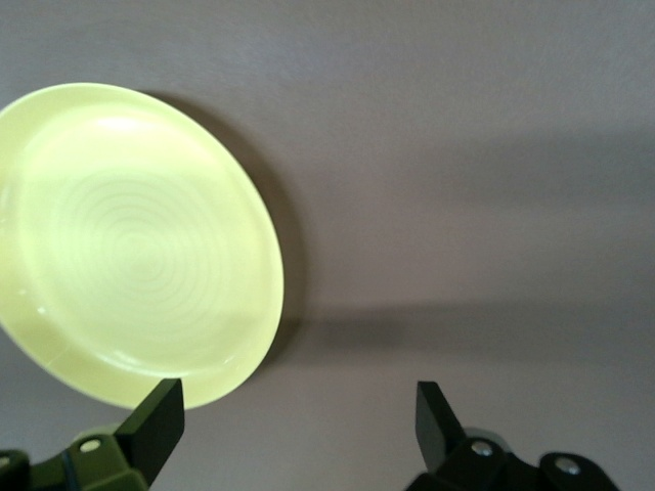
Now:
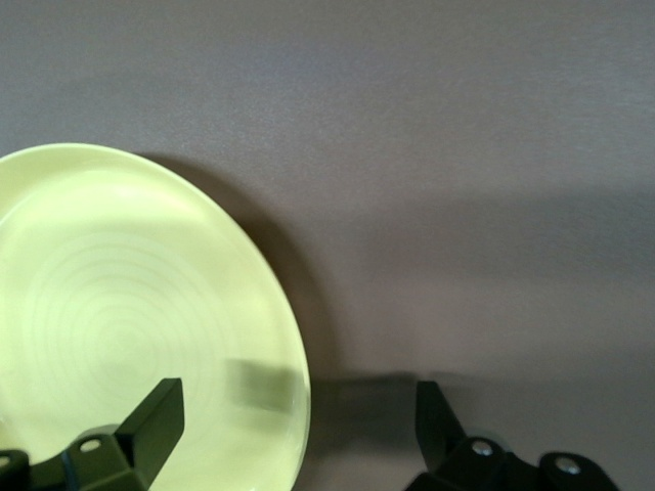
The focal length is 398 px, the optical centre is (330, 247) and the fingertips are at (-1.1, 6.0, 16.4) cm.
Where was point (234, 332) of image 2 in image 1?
[230, 259]
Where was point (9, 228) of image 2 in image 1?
[30, 158]
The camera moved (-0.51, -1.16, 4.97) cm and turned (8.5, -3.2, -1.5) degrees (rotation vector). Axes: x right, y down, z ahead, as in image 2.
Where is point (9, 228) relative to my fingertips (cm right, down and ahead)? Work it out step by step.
In image 1: (30, 158)
Lens distortion: small
Without the rotation = (30, 158) rotated by (-8.5, 3.2, 1.5) degrees = (71, 214)
Disparity in x = 71 - 9 = 62 px
Pixels from centre = 71 - 330 = -259 px
Depth = (focal length × move right - pixels from centre × move ahead) / disparity = (398 × (-0.51) - (-259) × 4.97) / 62 = (-202.98 - (-1287.23)) / 62 = 1084.25 / 62 = 17.5 cm
Right of the camera ≈ -14.3 cm
Down from the camera ≈ -0.8 cm
Offset = (right, down, depth) - fingertips = (-14.3, -0.8, 17.5) - (-1.1, 6.0, 16.4) = (-13.2, -6.8, 1.1) cm
Would the fingertips close on that exact spot? no
